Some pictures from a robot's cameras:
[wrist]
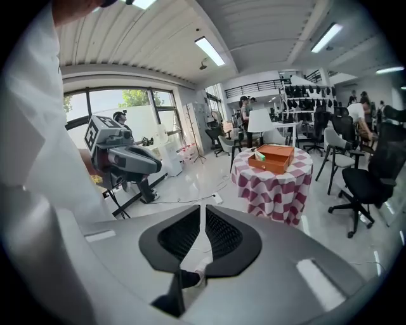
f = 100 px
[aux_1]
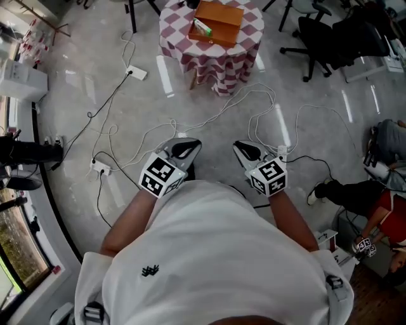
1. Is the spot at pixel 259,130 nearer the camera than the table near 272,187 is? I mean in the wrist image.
No.
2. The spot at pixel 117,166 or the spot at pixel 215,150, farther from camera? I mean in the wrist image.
spot at pixel 215,150
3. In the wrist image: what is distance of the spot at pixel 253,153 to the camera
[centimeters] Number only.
81.6
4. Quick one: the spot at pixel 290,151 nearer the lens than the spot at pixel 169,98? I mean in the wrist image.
Yes.
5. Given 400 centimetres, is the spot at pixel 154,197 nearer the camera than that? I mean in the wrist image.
Yes.
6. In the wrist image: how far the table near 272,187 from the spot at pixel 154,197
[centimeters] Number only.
188.3
